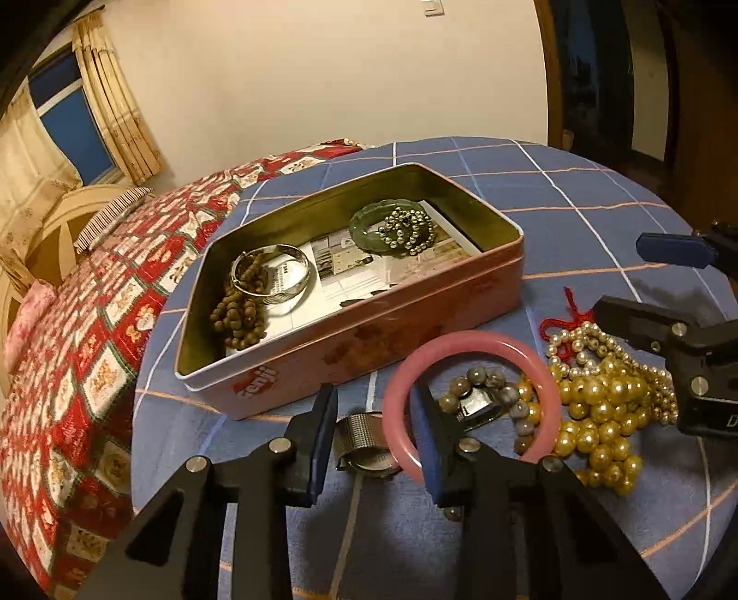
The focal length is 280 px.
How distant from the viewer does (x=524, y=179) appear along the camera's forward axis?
25.8cm

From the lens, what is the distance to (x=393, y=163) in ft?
1.135

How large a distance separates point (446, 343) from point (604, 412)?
0.084m

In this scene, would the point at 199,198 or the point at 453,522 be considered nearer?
the point at 453,522

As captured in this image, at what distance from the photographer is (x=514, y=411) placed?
0.110 m

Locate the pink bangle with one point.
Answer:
(475, 344)

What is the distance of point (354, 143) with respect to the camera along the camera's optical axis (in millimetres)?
573

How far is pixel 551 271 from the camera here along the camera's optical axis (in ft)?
0.553

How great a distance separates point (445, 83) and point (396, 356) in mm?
1363

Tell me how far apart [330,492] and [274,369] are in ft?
0.211

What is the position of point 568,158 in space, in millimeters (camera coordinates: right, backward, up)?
(269, -272, 218)

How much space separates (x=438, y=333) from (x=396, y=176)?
157 mm

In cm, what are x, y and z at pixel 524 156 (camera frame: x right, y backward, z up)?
(20.4, -29.4, 21.5)

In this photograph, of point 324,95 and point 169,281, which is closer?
point 169,281

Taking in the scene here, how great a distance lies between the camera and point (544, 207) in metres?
0.218

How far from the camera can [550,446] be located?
0.091 metres

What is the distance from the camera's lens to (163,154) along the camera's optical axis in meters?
1.511

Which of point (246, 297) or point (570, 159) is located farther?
point (570, 159)
